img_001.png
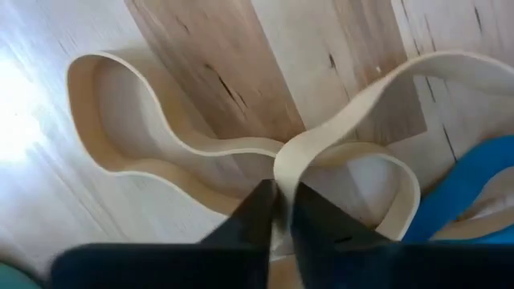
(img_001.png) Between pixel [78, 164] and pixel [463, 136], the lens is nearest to pixel [463, 136].
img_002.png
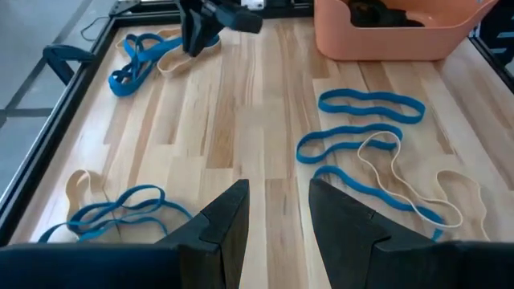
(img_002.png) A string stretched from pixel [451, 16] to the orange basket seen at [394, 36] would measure 7 inches.
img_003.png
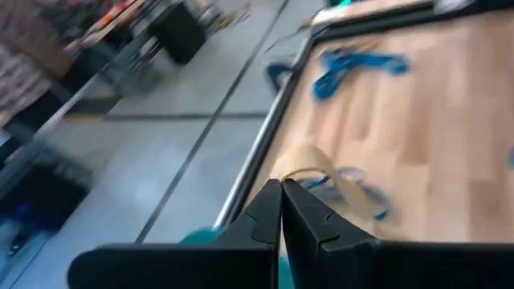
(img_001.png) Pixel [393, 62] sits 4 inches from the camera.
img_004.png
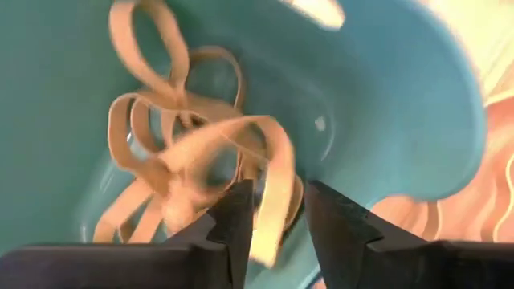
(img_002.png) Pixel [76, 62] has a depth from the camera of 20 inches.
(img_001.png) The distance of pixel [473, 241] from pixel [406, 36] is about 3 inches.
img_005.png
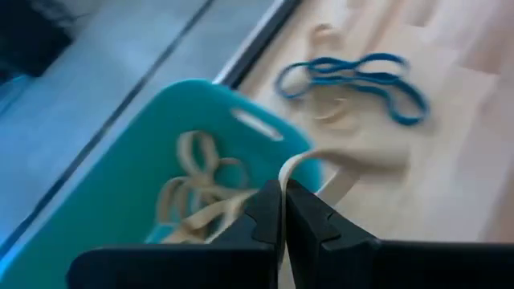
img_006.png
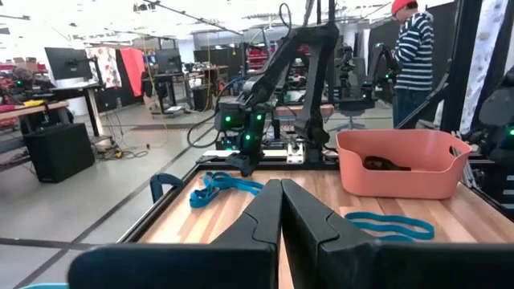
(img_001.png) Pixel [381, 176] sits 4 inches from the camera.
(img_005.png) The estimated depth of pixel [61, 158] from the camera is 67 inches.
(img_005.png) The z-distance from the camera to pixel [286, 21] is 16 inches.
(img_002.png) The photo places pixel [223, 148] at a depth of 15 inches.
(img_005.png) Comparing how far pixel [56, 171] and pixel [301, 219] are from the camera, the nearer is pixel [301, 219].
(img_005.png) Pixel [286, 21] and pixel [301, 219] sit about 16 inches from each other.
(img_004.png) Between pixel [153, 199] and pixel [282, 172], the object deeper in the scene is pixel [153, 199].
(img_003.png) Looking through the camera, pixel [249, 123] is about 84 inches away.
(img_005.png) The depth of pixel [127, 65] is 75 inches.
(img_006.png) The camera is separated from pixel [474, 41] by 24 inches.
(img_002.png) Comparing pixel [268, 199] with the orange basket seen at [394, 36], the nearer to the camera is pixel [268, 199].
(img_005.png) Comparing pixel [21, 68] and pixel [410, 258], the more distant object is pixel [21, 68].
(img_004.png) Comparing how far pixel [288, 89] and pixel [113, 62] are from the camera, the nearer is pixel [113, 62].
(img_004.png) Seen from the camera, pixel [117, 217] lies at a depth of 8 inches.
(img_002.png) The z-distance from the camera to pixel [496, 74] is 17 inches.
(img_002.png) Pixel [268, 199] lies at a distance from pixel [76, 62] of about 18 inches.
